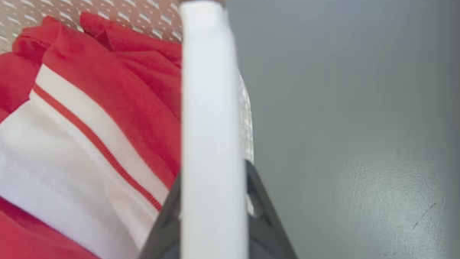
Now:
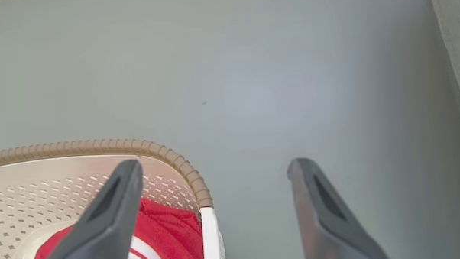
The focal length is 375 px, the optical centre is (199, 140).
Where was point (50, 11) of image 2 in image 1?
out of view
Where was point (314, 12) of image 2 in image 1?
out of view
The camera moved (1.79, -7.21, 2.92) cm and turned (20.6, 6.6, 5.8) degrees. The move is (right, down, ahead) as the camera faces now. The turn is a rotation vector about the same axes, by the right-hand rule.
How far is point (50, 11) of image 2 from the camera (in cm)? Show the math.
Match in image 1: out of view, so can't triangulate
Depth ≈ 56.8 cm
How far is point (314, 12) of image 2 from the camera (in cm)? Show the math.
Match in image 1: out of view, so can't triangulate
Depth ≈ 45.3 cm
